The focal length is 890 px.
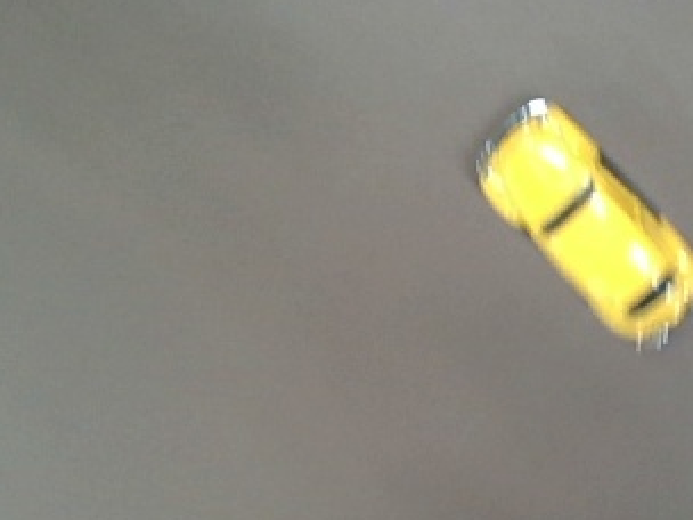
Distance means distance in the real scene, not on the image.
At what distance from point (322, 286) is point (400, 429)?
77 mm

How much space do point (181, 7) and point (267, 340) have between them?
149 millimetres

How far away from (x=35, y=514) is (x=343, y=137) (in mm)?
255

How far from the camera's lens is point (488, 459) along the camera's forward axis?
0.409 meters

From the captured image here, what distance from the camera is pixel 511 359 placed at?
0.397 m

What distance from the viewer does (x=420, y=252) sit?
0.399 metres

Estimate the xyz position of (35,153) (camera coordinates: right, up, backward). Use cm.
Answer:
(-13.8, 4.6, -43.3)

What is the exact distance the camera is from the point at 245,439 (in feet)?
1.434

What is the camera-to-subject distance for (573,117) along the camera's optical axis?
370 millimetres

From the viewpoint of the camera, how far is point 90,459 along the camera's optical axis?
460 millimetres

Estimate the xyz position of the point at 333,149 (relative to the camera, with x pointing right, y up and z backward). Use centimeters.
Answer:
(-0.4, 4.8, -39.9)

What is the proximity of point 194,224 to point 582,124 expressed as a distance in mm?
180

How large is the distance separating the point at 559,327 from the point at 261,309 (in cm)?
13.8

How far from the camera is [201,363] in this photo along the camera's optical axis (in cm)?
43.5

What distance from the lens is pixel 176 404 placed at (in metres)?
0.442

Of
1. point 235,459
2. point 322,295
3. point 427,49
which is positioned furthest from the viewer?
point 235,459

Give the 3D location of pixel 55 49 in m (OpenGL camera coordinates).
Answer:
(-0.124, 0.090, -0.421)

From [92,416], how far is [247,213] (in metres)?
0.133

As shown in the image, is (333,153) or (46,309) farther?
(46,309)

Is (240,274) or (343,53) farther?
(240,274)

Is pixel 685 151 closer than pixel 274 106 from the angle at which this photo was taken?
Yes

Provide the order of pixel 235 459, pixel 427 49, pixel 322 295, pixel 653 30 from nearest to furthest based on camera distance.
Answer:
pixel 653 30, pixel 427 49, pixel 322 295, pixel 235 459

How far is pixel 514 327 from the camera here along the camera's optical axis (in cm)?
39.4
